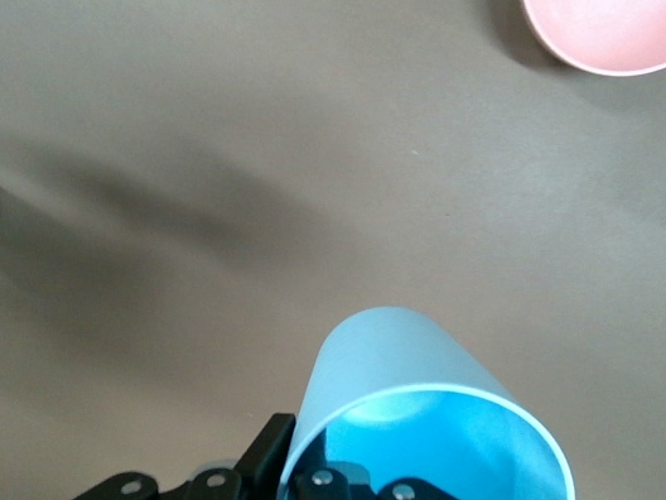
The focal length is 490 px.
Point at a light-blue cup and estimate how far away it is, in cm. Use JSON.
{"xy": [405, 407], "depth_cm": 21.5}
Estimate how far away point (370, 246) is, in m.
0.40
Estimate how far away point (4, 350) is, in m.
0.45
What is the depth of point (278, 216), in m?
0.40
